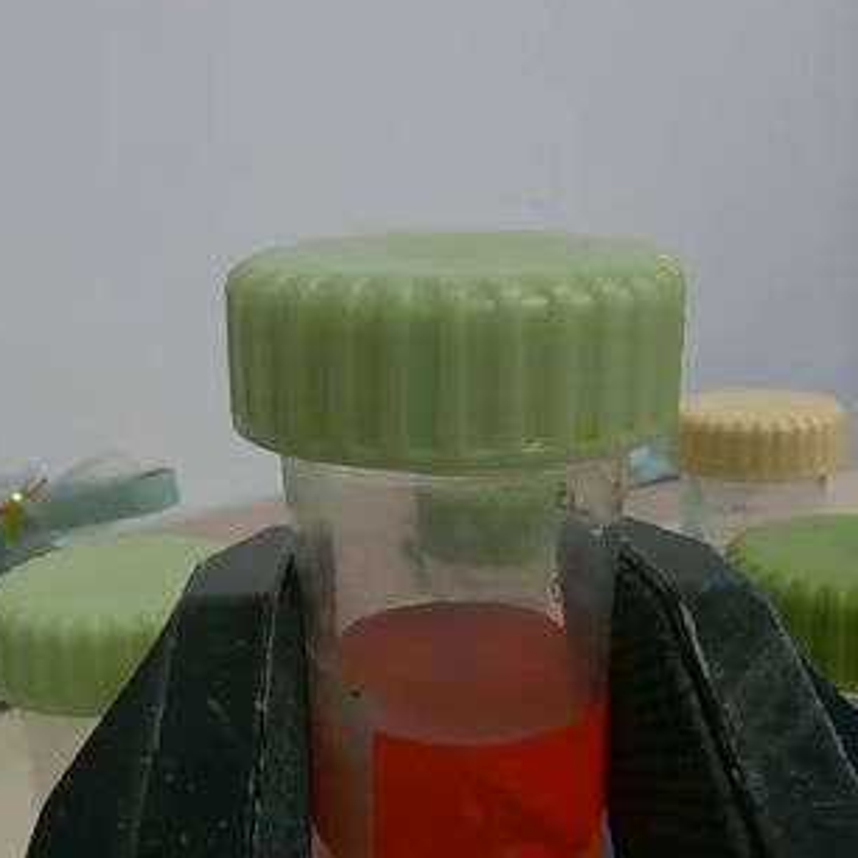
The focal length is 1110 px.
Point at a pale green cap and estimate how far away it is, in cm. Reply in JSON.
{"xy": [393, 351], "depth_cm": 6.7}
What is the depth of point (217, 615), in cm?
8.0
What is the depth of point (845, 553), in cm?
13.3
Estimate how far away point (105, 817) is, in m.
0.063
